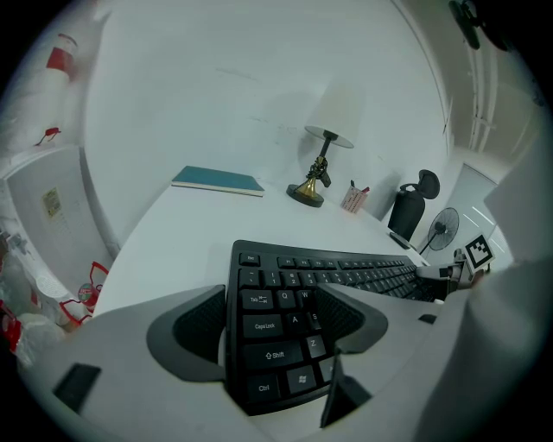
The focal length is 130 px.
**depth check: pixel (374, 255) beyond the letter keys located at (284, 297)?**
Yes

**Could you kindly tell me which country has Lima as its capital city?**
Peru

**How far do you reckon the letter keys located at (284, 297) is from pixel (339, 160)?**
About 58.4 cm

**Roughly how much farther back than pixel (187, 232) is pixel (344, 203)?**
About 36.7 cm

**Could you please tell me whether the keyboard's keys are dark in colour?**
Yes, the keyboard's keys are dark in colour.

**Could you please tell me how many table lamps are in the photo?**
There is one table lamp in the photo.

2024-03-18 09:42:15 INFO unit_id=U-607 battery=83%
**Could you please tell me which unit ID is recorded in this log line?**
U-607

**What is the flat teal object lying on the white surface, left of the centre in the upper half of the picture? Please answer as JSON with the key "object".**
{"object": "book"}

